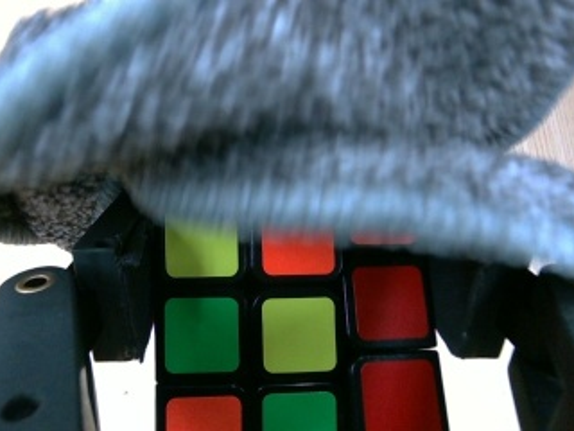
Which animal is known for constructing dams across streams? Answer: The beaver
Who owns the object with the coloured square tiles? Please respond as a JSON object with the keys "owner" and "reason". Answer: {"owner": null, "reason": "The photo does not show who owns the object."}
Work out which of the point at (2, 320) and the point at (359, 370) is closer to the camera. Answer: the point at (2, 320)
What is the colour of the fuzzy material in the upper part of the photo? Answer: The fuzzy material is grey.
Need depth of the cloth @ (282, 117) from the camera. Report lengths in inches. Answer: 2.8 inches
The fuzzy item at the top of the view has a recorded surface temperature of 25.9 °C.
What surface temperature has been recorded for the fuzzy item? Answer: 25.9 °C
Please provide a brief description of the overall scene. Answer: A puzzle cube with coloured tiles is seen close up between dark gripper parts at the left and right. A fuzzy, textile-like item covers the upper part of the view and hides part of the cube. The surface behind them appears very bright.
